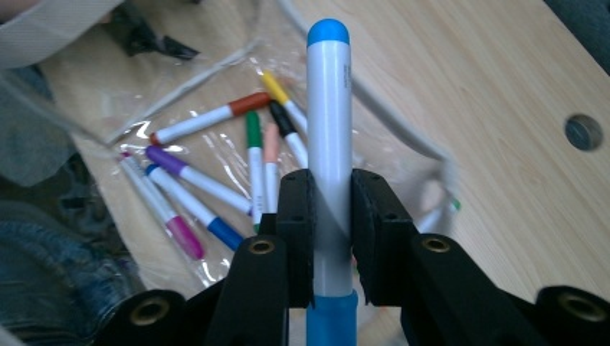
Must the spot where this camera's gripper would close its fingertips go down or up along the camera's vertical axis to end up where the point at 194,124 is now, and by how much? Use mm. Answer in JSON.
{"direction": "up", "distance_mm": 58}

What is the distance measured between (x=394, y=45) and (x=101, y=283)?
1.395ft

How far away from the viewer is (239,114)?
1.126ft

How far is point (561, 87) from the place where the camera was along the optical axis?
1.285 ft

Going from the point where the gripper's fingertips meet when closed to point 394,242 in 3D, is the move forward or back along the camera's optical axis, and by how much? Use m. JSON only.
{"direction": "back", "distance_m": 0.039}

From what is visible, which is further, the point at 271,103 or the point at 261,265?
the point at 271,103

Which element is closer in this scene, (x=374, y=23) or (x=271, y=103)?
(x=271, y=103)

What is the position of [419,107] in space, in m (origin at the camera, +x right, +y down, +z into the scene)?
(0.136, -0.077, 0.370)

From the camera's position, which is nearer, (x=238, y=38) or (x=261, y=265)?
(x=261, y=265)

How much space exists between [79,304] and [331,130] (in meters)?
0.34

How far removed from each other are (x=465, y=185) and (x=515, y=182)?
0.201 feet

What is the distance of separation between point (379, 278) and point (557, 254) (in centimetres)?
37.4

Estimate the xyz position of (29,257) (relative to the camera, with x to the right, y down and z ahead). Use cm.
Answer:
(-28.0, 8.6, 31.6)

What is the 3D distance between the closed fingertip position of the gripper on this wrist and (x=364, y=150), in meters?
0.25

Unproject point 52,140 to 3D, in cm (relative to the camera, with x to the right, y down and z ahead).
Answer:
(-30.2, -3.9, 37.2)

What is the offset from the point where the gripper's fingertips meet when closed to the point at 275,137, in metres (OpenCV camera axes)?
(-0.040, -0.044, 0.221)

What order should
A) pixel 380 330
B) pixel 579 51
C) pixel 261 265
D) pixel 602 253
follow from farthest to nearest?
pixel 579 51 > pixel 602 253 > pixel 380 330 > pixel 261 265

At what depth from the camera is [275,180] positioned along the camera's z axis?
322 millimetres

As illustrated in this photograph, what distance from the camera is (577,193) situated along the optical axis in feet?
1.17

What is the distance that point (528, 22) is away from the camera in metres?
0.41

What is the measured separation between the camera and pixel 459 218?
1.118ft

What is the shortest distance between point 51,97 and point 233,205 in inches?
9.35

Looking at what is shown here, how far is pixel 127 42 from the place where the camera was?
1.027 ft

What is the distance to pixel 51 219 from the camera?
0.37 metres

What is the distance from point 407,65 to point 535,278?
277 mm

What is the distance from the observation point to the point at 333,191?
97mm

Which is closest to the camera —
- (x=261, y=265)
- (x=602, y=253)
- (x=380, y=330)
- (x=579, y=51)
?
(x=261, y=265)
